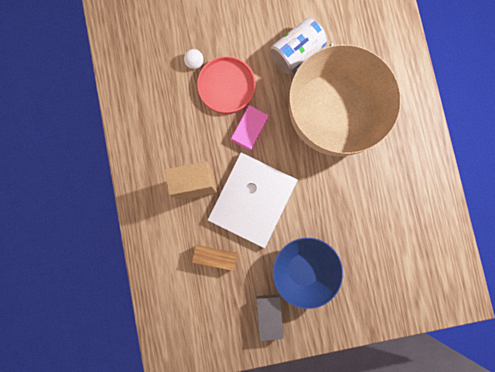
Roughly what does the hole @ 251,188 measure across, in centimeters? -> 2.4
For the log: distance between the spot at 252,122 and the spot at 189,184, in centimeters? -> 22.9
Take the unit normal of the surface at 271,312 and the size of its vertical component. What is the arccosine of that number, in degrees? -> 0
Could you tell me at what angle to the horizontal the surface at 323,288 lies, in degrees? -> 52
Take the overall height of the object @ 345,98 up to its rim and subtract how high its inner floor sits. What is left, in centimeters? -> 11.0
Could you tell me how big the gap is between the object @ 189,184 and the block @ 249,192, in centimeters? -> 1.0
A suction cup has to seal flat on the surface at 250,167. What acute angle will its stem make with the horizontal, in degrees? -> 90
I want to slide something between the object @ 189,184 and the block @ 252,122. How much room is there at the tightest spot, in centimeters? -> 8.1
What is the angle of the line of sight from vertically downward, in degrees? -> 6
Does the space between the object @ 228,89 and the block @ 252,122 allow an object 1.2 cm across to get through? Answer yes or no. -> No
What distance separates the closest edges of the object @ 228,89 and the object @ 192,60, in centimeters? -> 0.8
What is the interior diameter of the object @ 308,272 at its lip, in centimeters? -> 14.1
